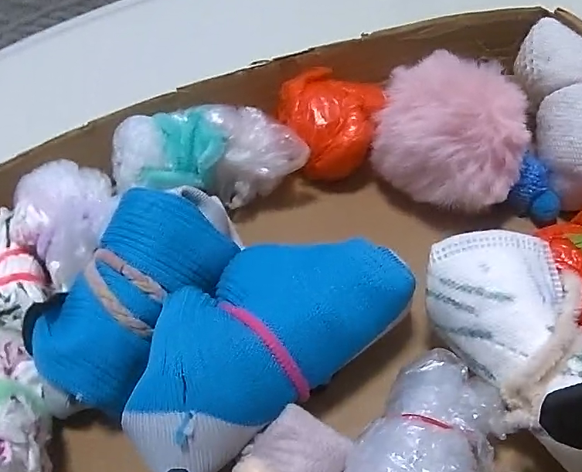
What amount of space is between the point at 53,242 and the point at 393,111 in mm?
145

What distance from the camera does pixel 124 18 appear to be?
1.357 feet

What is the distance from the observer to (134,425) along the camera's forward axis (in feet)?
0.533

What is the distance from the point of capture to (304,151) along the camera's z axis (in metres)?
0.239

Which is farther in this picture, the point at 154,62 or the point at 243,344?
the point at 154,62

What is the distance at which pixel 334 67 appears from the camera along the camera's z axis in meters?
0.267

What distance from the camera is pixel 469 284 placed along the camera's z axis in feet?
0.563

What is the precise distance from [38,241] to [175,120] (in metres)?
0.077

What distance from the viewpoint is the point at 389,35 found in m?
0.264

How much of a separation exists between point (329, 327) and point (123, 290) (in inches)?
2.84

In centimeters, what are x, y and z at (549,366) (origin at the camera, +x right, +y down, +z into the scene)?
(7.6, 3.7, 15.4)

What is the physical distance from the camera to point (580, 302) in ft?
0.546

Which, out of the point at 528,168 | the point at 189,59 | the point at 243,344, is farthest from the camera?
the point at 189,59

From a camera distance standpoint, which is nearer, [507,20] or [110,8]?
[507,20]

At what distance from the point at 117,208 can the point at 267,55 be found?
178 millimetres

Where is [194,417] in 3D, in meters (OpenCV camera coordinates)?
(-0.029, 0.052, 0.161)

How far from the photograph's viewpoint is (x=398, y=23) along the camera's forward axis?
35.2 centimetres
